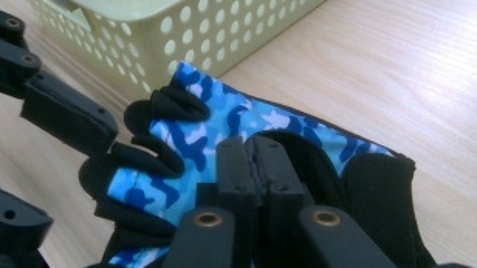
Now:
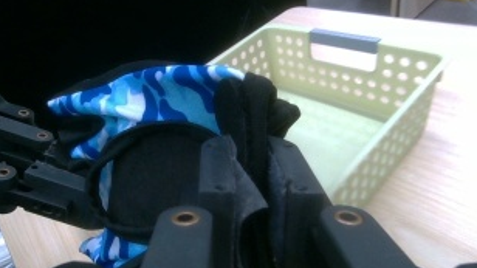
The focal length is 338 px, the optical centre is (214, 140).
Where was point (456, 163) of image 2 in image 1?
[375, 3]
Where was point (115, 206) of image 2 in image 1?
moved
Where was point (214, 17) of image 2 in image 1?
out of view
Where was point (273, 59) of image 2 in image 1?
out of view
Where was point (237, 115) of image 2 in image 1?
moved
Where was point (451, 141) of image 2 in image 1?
out of view
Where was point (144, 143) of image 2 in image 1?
moved
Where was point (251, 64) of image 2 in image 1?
out of view
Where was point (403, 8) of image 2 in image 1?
out of view
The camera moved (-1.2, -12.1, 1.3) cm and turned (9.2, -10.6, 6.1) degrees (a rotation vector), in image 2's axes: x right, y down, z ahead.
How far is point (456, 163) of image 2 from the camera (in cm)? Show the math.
Same point in image 1: (375, 3)
Lens distortion: small
Corrected for the turn = (375, 3) rotated by (-9.2, 10.6, -6.1) degrees = (433, 32)
Shift in y = 32 - 163 = -131 px
Pixels from centre = 32 - 140 = -108 px
Depth = (focal length * move down - pixels from centre * move ahead) / shift = (338 * (-12.1) - (-108) * 1.3) / (-131) = (-4089.8 - (-140.4)) / (-131) = -3949.4 / (-131) = 30.1 cm
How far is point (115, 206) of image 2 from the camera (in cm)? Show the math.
Same point in image 1: it moved, so can't triangulate
Estimated depth: about 12.0 cm
